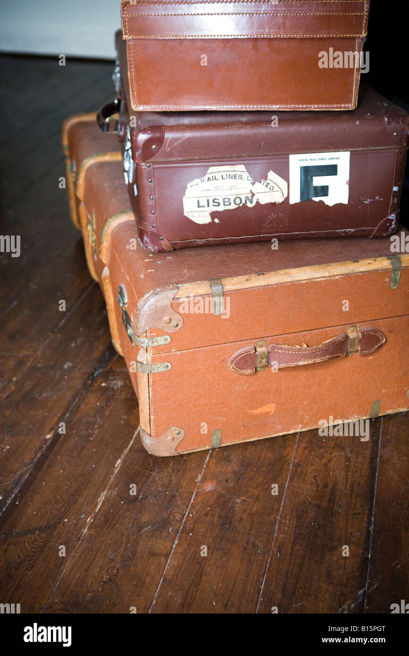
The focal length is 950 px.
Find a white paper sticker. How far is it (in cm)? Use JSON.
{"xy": [229, 191], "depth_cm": 131.3}
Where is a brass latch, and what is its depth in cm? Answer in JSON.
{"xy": [124, 312], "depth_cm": 140.1}
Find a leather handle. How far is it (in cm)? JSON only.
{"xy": [304, 352], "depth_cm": 133.7}
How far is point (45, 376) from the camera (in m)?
1.565
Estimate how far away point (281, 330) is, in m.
1.336
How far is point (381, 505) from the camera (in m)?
1.325
